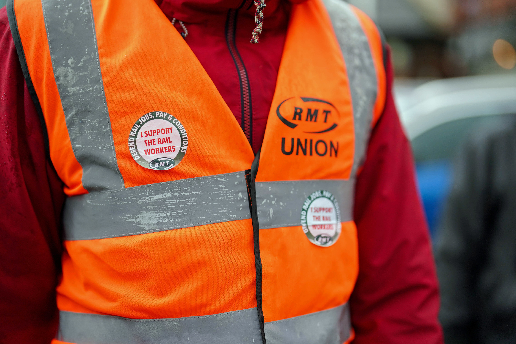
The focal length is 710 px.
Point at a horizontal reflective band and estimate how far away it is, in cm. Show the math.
Location: (157, 207)
Edge pixels: (63, 220), (245, 194)
Size in the image = √((245 - 63)² + (220 - 194)²) = 184 px
Physical size ≈ 19.8 cm
Depth = focal length · physical size / size in the image = 710 · 19.8 / 184 = 76.4 cm
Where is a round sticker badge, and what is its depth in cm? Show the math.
Location: (158, 141)
Edge pixels: (131, 129), (185, 152)
Size in the image = √((185 - 131)² + (152 - 129)²) = 59 px
Physical size ≈ 6.3 cm
Depth = focal length · physical size / size in the image = 710 · 6.3 / 59 = 75.8 cm
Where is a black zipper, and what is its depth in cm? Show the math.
Location: (241, 73)
Edge pixels: (230, 9), (251, 145)
Size in the image = √((251 - 230)² + (145 - 9)²) = 138 px
Physical size ≈ 15.4 cm
Depth = focal length · physical size / size in the image = 710 · 15.4 / 138 = 79.2 cm
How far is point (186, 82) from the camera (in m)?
0.764
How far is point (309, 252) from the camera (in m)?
0.803
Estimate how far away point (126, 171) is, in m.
0.754
